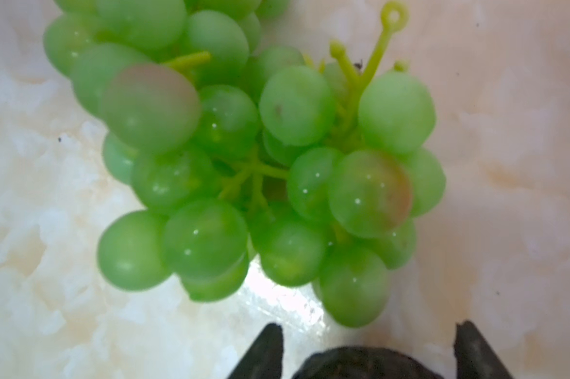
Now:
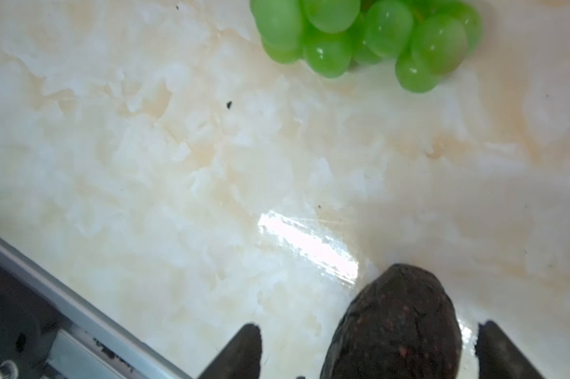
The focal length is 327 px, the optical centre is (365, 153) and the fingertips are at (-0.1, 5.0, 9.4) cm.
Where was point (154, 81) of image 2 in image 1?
[25, 229]
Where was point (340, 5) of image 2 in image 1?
[210, 256]
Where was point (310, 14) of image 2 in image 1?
[173, 263]
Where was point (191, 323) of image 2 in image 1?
out of view
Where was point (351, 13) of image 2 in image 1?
[231, 260]
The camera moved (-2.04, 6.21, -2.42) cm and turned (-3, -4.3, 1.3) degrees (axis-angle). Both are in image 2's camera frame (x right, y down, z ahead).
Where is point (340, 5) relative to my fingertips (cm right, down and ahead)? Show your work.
Same point in image 1: (210, 256)
Lens distortion: small
With the camera's turn undone = (210, 256) rotated by (3, 4.3, -1.3) degrees = (243, 238)
Disparity in y = 238 - 5 = 233 px
Pixels from centre = 238 - 153 = 85 px
Depth = (focal length × move down - pixels from centre × move ahead) / disparity = (327 × 6.21 - 85 × (-2.42)) / 233 = (2030.67 - (-205.7)) / 233 = 2236.37 / 233 = 9.6 cm
Right of the camera ≈ -0.7 cm
Down from the camera ≈ -4.1 cm
From the fingertips = (right, down, depth) - fingertips = (-0.7, -4.1, 9.6) - (-0.1, 5.0, 9.4) = (-0.6, -9.1, 0.2) cm
Would closing now pinch that exact spot? no
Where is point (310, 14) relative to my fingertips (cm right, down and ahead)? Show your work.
Same point in image 1: (173, 263)
Lens distortion: small
With the camera's turn undone = (173, 263) rotated by (3, 4.3, -1.3) degrees = (210, 244)
Disparity in y = 244 - 14 = 230 px
Pixels from centre = 244 - 153 = 91 px
Depth = (focal length × move down - pixels from centre × move ahead) / disparity = (327 × 6.21 - 91 × (-2.42)) / 230 = (2030.67 - (-220.22)) / 230 = 2250.89 / 230 = 9.8 cm
Right of the camera ≈ -1.7 cm
Down from the camera ≈ -3.9 cm
From the fingertips = (right, down, depth) - fingertips = (-1.7, -3.9, 9.8) - (-0.1, 5.0, 9.4) = (-1.6, -8.9, 0.4) cm
Would closing now pinch that exact spot? no
